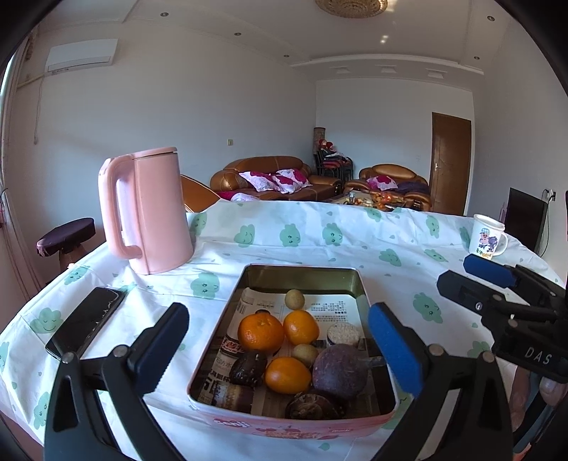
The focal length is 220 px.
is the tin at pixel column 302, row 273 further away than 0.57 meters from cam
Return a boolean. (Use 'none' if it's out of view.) false
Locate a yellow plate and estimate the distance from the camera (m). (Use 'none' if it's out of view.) none
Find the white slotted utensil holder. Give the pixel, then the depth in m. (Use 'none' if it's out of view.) none
